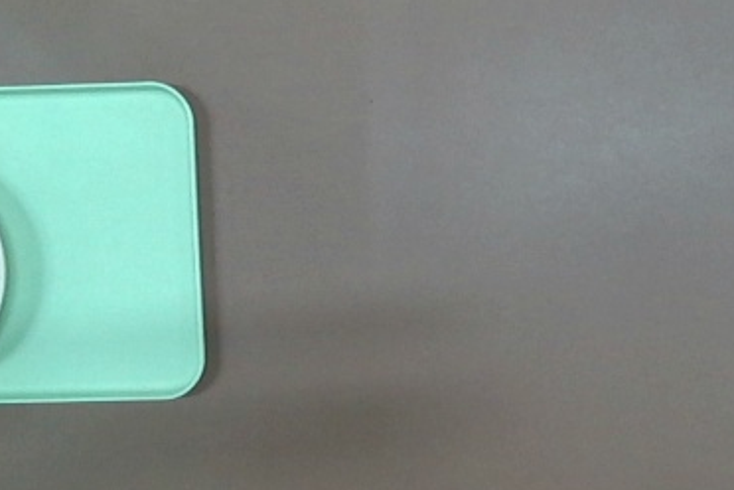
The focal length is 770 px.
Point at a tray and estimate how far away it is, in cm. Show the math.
Location: (79, 170)
Edge pixels: (13, 88), (21, 402)
Apparent size = sqrt((21 - 13)^2 + (402 - 88)^2) = 314 px
True size: about 26.6 cm
Depth = focal length * true size / apparent size = 770 * 26.6 / 314 = 65.2 cm
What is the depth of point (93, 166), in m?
0.638
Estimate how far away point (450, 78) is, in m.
0.632
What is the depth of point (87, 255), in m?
0.642
